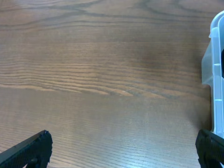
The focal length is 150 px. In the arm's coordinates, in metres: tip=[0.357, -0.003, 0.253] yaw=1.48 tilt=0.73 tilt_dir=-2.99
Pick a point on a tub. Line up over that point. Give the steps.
Tub: pixel (217, 84)
Going straight down, the gripper lands at: (144, 127)
Error right in the picture ≈ 0.109 m
Error up in the picture ≈ 0.061 m
Picture right, in the arm's axes = (cos(yaw), sin(yaw)) = (cos(1.48), sin(1.48)) = (0.091, 0.996)
Picture up, in the arm's axes = (-sin(yaw), cos(yaw)) = (-0.996, 0.091)
Move = error right · picture right + error up · picture up = 0.109 · (0.091, 0.996) + 0.061 · (-0.996, 0.091) = (-0.051, 0.114) m
New position = tip + move = (0.357, -0.003) + (-0.051, 0.114) = (0.306, 0.111) m
Distance to move = √((-0.051)² + 0.114²) = 0.125 m
Lined up before the move (within 0.02 m)? 0.125 ≥ 0.02, so no
